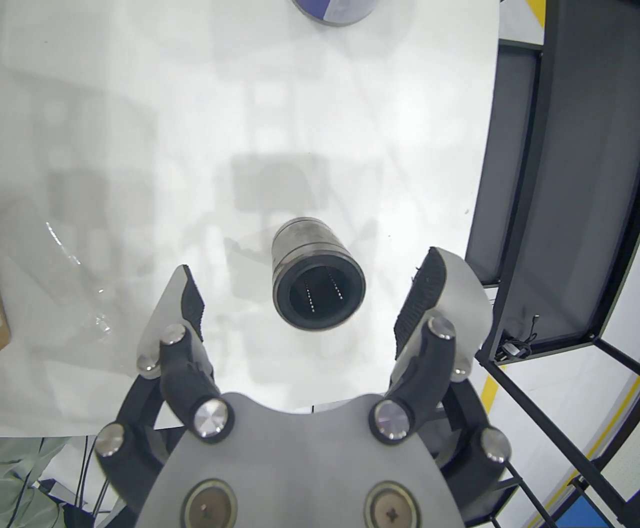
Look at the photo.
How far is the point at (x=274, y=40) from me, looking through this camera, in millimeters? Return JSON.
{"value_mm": 138}

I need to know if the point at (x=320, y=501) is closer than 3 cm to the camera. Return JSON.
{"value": false}

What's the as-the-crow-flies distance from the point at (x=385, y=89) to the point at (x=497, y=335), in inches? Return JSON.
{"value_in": 24.8}

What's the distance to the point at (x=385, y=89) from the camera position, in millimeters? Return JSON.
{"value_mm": 157}

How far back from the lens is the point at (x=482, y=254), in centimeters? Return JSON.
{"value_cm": 75.9}

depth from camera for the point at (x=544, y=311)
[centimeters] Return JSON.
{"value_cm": 53.4}

